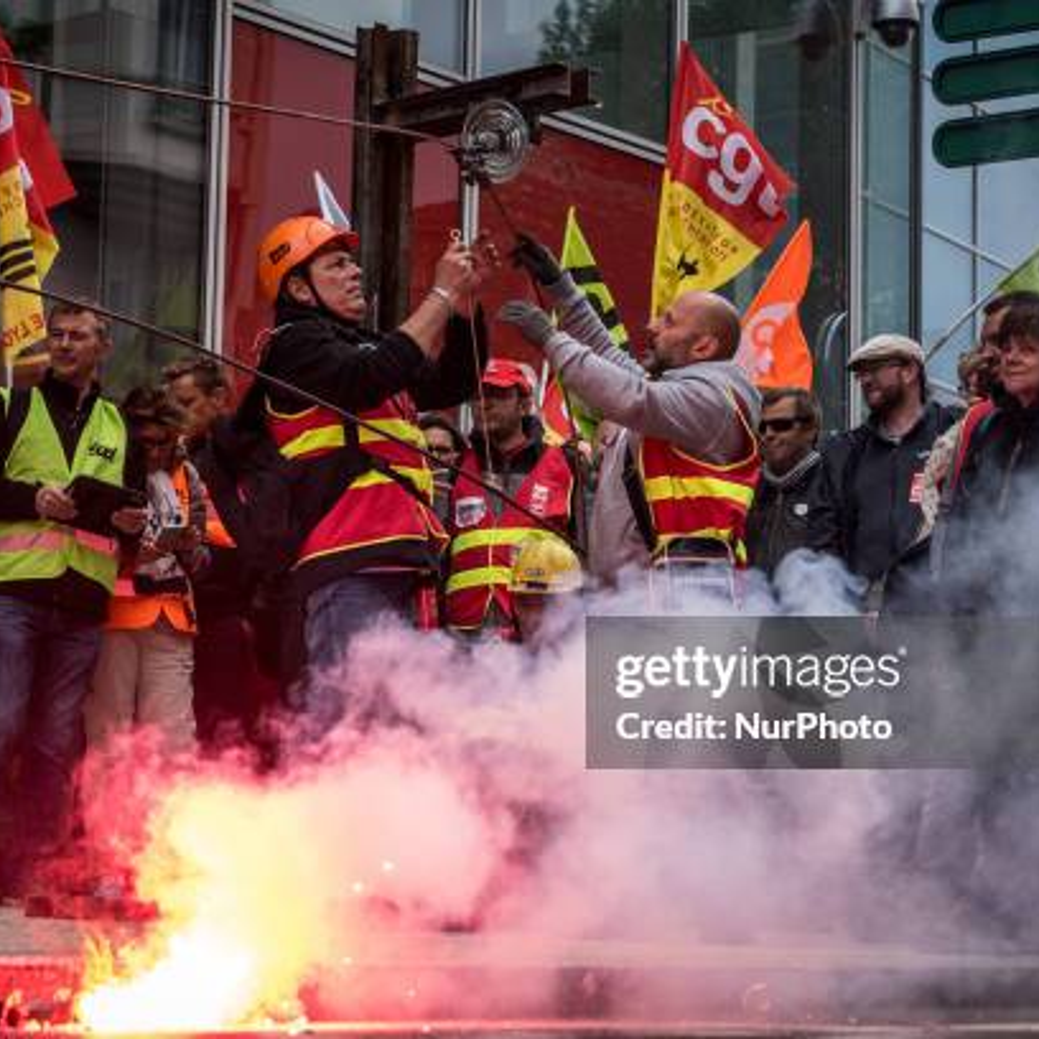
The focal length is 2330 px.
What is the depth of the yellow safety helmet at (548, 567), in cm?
645.7
